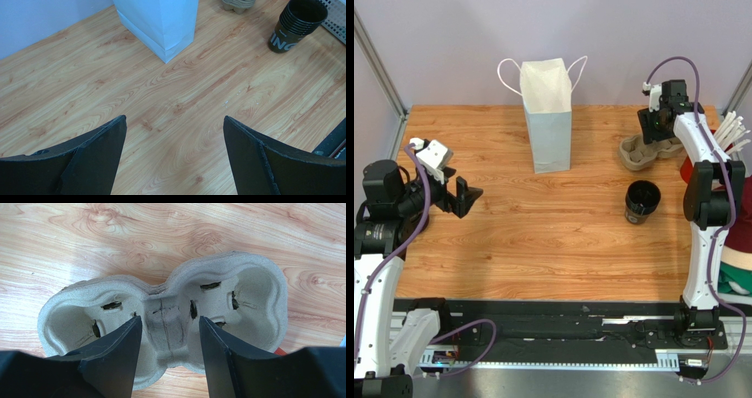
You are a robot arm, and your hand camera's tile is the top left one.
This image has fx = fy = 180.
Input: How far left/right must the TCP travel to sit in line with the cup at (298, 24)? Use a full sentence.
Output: To be in line with the cup at (298, 24), the fingertips should slide 28.3 centimeters right.
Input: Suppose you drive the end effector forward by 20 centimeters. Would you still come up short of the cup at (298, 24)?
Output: yes
